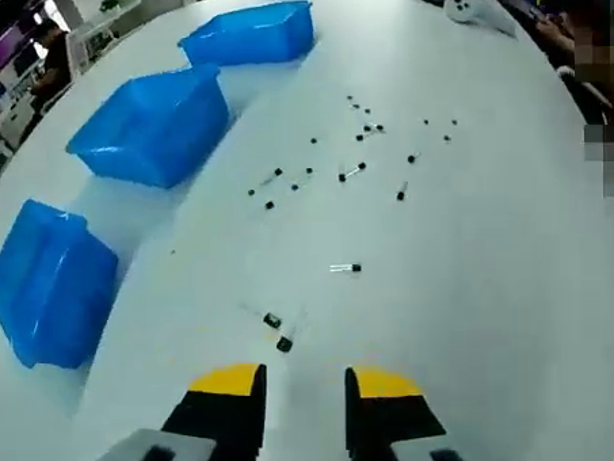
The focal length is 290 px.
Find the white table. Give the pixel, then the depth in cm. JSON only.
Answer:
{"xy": [494, 239], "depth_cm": 16.3}

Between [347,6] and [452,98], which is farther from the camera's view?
[347,6]

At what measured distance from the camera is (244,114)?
0.271m

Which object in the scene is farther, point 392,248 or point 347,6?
point 347,6

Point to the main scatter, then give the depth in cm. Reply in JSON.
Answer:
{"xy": [361, 163], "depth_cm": 21.1}

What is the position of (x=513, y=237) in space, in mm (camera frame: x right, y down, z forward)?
(142, 4, 161)

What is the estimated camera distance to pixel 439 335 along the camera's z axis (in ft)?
0.465

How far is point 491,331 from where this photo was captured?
0.136 metres

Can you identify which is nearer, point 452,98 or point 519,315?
point 519,315

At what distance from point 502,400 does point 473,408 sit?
19 millimetres

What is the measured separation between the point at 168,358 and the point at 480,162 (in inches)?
10.67

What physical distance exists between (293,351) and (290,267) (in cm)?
5.2

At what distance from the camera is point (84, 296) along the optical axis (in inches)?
6.56

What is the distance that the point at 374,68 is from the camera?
0.925 feet

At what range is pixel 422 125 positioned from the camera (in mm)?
224

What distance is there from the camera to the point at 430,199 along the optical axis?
0.186m

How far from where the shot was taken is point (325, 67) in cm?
29.7

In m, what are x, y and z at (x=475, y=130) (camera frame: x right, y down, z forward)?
(0.151, -0.090, 0.214)

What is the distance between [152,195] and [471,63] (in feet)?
1.304
